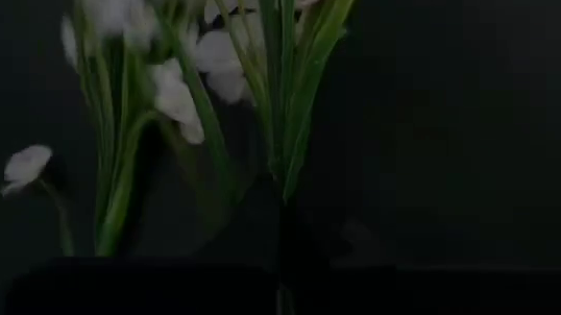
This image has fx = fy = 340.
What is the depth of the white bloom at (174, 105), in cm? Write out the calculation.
Actual span ≈ 4.8 cm
Endpoints: (160, 65), (188, 142)
Span in the image = √((188 - 160)² + (142 - 65)²) = 82 px
Depth = focal length × actual span / span in the image = 340 × 4.8 / 82 = 19.9 cm
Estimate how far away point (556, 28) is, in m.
0.161
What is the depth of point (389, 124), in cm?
16.8
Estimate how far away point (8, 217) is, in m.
0.220
